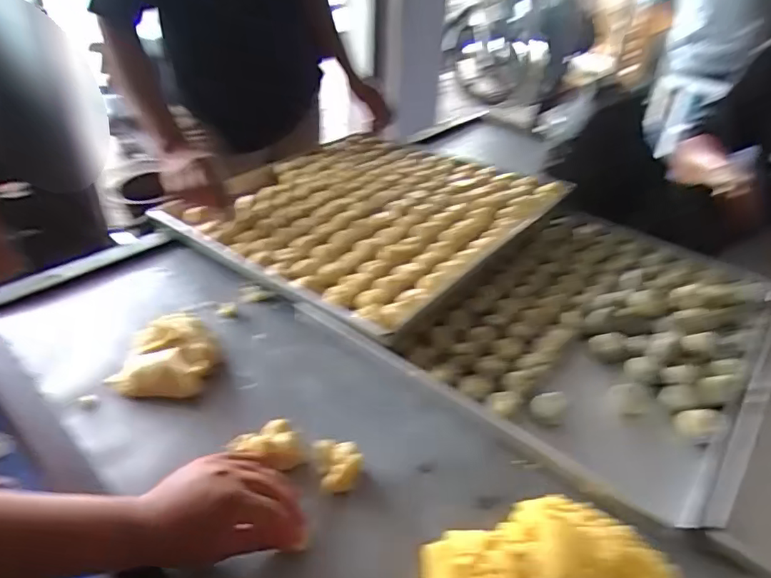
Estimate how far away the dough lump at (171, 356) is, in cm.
66.6
